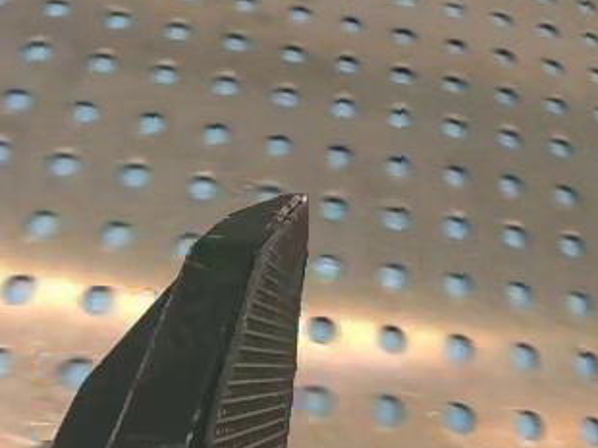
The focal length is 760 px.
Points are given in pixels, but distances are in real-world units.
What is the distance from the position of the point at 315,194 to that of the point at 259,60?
4.5 cm

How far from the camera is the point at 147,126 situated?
20.5 centimetres

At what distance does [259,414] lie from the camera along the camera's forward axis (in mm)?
76

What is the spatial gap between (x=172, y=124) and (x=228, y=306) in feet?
0.448

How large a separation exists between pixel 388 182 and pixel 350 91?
0.103 feet

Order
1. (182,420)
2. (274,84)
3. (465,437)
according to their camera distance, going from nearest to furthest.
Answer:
(182,420), (465,437), (274,84)

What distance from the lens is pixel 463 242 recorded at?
7.94 inches

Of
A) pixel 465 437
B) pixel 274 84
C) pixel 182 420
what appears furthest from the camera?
pixel 274 84

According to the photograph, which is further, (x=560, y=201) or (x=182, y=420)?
(x=560, y=201)

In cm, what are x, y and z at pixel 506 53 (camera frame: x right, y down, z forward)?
(6.7, -5.5, 23.8)

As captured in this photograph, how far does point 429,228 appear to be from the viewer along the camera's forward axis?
0.201 m

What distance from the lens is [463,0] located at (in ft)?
0.802

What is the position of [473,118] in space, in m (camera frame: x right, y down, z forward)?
(0.052, -0.031, 0.222)

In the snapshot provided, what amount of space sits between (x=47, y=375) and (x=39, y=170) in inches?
1.98

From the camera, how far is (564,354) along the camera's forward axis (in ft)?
0.623

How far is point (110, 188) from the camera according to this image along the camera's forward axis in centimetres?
19.3

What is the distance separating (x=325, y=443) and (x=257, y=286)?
10.3cm

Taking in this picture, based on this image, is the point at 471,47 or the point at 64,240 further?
the point at 471,47

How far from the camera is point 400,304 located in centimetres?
19.0

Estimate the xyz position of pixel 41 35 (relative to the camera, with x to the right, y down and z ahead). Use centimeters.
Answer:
(-6.9, -5.1, 21.1)

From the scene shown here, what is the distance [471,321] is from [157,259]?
77 mm

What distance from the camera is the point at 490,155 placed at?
0.217 m
